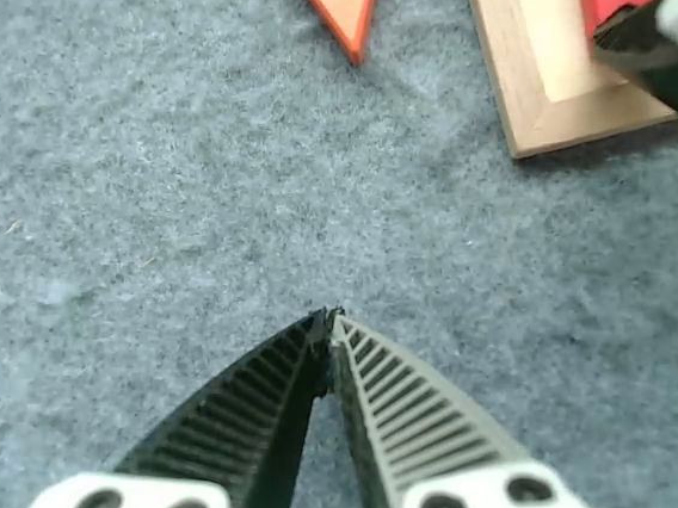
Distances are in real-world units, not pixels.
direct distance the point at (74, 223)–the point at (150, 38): 5 cm
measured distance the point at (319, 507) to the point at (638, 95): 12 cm
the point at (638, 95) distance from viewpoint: 12 cm
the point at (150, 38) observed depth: 15 cm
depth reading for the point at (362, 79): 14 cm
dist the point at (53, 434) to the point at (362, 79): 12 cm
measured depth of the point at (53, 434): 14 cm
